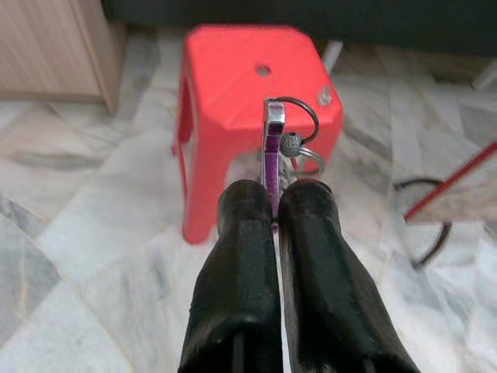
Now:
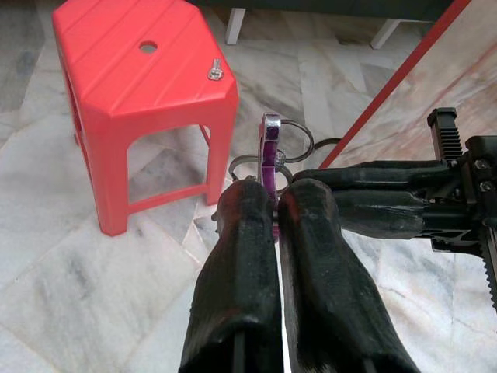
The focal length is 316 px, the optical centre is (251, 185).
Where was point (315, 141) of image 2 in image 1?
[403, 179]
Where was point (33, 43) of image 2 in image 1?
[151, 65]
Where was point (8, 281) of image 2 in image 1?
[101, 269]
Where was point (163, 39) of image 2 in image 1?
[277, 64]
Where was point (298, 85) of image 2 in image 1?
[388, 121]
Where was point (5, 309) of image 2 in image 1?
[94, 294]
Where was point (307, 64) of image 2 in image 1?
[399, 101]
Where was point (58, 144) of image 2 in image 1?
[158, 153]
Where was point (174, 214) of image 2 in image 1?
hidden
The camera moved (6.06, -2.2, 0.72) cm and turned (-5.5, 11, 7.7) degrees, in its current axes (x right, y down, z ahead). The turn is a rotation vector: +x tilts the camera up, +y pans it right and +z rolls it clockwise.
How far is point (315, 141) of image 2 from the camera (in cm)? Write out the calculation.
In image 1: (403, 179)
Lens distortion: small
Corrected for the turn = (403, 179) rotated by (5.5, -11, -7.7) degrees = (331, 135)
Parallax in x = 331 − 315 = 16 px
Pixels from centre = 331 − 251 = 80 px
Depth = (focal length × move right − pixels from centre × move ahead) ÷ parallax = (316 × 6.06 − 80 × 0.72) ÷ 16 = (1914.96 − 57.6) ÷ 16 = 1857.36 ÷ 16 = 116.1 cm
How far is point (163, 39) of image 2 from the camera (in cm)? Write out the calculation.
In image 1: (277, 64)
Lens distortion: small
Corrected for the turn = (277, 64) rotated by (5.5, -11, -7.7) degrees = (197, 28)
Parallax in x = 197 − 163 = 34 px
Pixels from centre = 197 − 251 = -54 px
Depth = (focal length × move right − pixels from centre × move ahead) ÷ parallax = (316 × 6.06 − (-54) × 0.72) ÷ 34 = (1914.96 − (-38.88)) ÷ 34 = 1953.84 ÷ 34 = 57.5 cm
